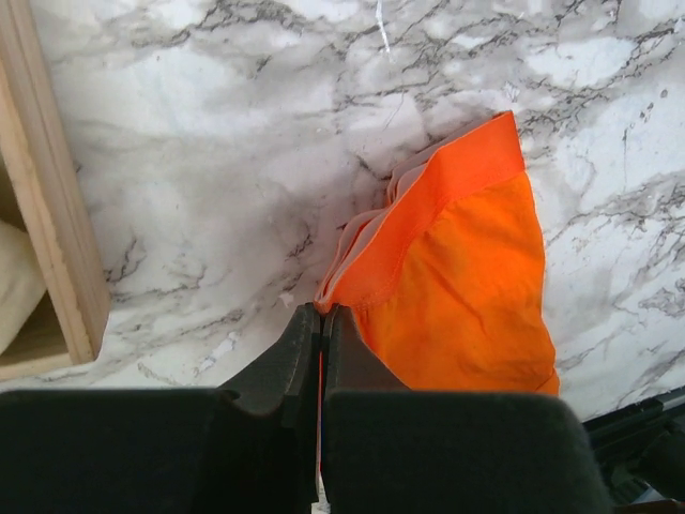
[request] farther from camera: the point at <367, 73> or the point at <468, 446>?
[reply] the point at <367, 73>
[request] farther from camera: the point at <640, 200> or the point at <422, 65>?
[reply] the point at <640, 200>
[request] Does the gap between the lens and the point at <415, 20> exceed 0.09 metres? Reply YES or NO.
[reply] YES
